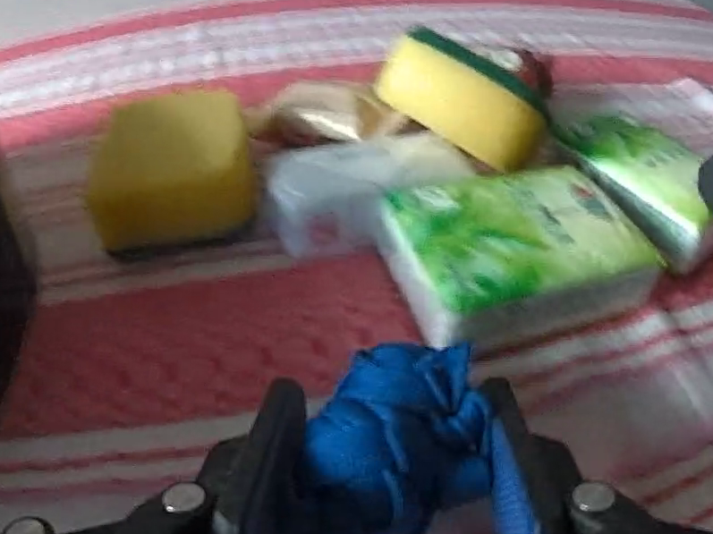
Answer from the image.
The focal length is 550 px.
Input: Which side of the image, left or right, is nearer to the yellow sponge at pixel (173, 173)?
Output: Left
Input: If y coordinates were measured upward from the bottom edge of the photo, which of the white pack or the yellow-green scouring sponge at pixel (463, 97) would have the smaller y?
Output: The white pack
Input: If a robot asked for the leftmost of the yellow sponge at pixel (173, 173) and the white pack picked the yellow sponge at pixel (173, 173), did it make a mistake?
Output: No
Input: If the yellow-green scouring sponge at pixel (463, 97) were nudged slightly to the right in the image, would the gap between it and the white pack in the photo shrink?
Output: No
